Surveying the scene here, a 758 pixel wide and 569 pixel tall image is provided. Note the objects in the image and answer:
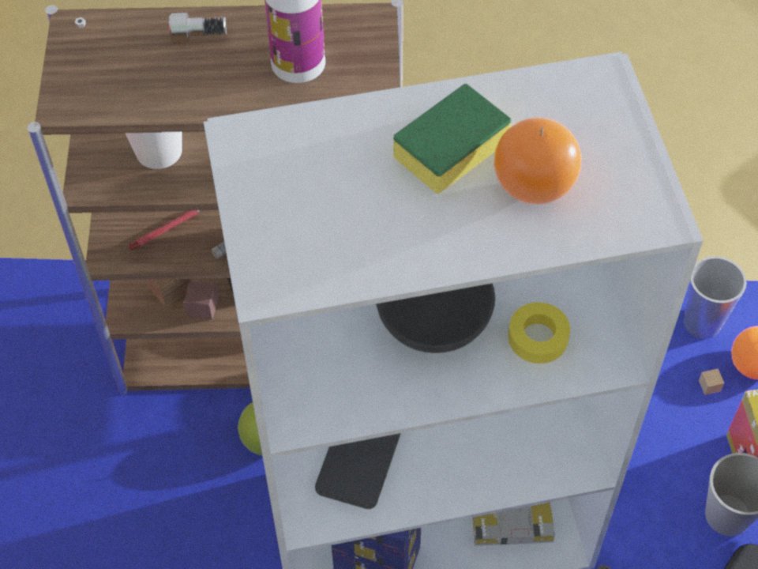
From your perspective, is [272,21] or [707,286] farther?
[707,286]

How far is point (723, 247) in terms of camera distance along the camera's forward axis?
9.733ft

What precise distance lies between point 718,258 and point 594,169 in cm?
75.0

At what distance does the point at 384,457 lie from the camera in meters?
1.56

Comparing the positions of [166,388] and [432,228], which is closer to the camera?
[432,228]

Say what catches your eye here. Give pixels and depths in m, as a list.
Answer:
- pen (162, 229): 1.683 m

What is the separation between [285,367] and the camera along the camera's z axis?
1.36 m

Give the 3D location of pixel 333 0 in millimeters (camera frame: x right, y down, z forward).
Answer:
(-112, -700, 3379)

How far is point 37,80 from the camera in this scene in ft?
10.64

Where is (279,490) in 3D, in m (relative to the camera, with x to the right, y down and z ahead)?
(-0.112, 0.232, 1.546)

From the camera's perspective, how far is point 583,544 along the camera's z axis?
1.76m

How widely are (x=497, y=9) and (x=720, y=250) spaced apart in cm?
84.7

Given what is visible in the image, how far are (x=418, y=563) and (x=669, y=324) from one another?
631 millimetres

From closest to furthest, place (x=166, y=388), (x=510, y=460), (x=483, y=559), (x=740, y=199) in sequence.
(x=510, y=460), (x=483, y=559), (x=166, y=388), (x=740, y=199)

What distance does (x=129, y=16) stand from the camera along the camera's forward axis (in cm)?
150.9

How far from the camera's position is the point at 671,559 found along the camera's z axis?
1760mm

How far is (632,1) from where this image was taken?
3.37 metres

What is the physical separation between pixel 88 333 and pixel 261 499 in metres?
0.36
